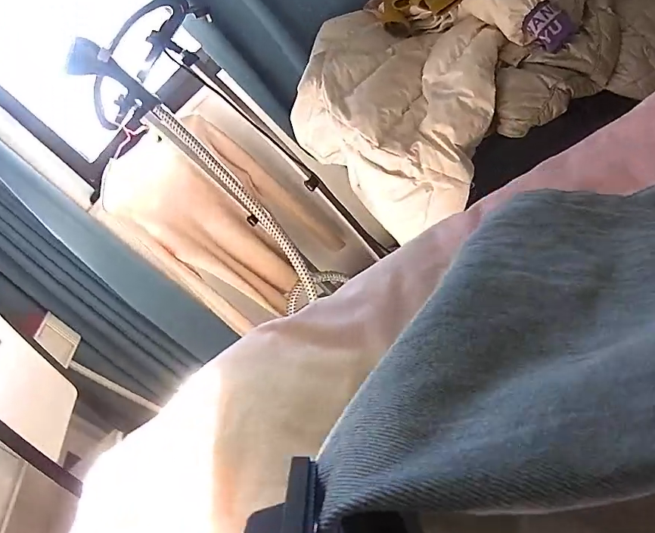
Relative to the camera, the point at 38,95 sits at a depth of 129.4 centimetres.
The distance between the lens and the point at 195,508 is 30.7 centimetres.
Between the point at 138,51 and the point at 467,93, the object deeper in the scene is the point at 138,51.
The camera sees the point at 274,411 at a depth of 32.4 centimetres.
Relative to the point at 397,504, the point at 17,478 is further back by 85.9 centimetres.
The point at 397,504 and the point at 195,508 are 28.1 centimetres apart.
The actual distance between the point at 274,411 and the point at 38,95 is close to 153.2 centimetres.
